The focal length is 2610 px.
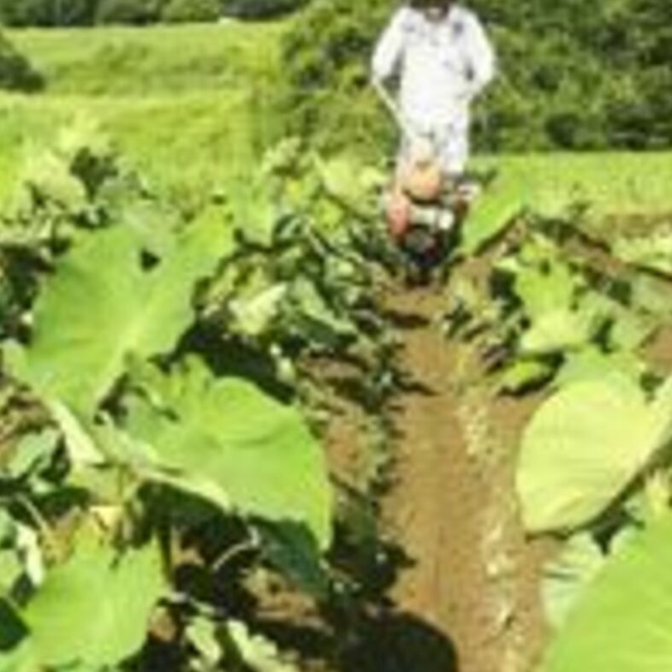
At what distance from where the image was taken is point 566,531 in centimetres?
496

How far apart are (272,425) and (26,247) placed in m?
3.46

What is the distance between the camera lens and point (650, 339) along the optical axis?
9.31 meters

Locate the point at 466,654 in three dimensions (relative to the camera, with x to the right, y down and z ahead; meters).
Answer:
(0.31, 0.75, 6.16)

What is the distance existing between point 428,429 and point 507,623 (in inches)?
107

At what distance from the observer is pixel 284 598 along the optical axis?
6163 millimetres

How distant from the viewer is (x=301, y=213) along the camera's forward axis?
34.9 ft

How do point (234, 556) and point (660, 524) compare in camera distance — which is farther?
point (234, 556)

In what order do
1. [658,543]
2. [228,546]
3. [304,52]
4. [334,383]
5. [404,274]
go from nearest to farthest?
[658,543]
[228,546]
[334,383]
[404,274]
[304,52]

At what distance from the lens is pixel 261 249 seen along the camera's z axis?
9396 millimetres

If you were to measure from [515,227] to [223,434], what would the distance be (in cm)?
717

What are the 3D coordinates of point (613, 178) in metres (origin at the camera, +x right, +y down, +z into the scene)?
(2.15, -1.22, 20.19)

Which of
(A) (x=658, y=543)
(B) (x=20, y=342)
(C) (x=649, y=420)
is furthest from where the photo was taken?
(B) (x=20, y=342)

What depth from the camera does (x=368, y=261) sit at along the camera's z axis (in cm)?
1230

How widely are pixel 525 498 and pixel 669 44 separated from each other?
3928cm

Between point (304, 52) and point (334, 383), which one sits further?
point (304, 52)

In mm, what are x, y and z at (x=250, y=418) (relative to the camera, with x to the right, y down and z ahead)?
(-166, 159, 5062)

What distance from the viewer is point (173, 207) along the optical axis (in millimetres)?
11662

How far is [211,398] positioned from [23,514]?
1.59 ft

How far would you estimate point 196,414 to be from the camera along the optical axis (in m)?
5.15

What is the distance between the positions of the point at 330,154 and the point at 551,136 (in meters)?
9.19

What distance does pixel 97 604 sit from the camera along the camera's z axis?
457 cm

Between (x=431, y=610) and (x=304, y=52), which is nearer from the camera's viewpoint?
(x=431, y=610)
